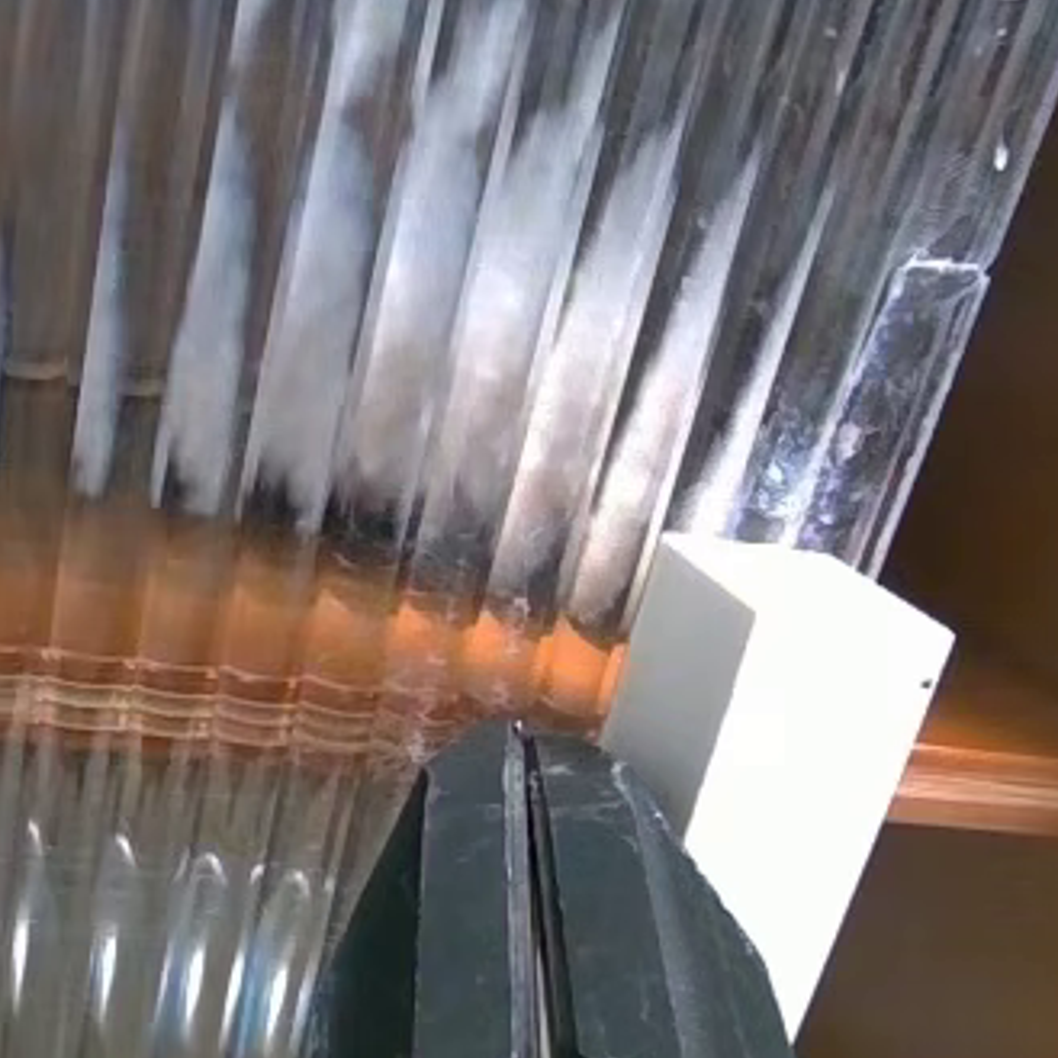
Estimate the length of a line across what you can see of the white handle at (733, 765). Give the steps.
Physical size ≈ 2.5 cm
Edges: (610, 716), (881, 825)
Size in the image = √((881 − 610)² + (825 − 716)²) = 292 px
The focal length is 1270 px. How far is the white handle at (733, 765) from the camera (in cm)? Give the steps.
Distance = focal length × physical size ÷ size in the image = 1270 × 2.5 ÷ 292 = 10.9 cm
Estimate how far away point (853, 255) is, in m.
0.127
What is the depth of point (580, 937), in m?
0.083
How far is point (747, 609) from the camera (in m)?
0.097
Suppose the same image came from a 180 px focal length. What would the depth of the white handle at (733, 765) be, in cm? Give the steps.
Distance = focal length × physical size ÷ size in the image = 180 × 2.5 ÷ 292 = 1.5 cm
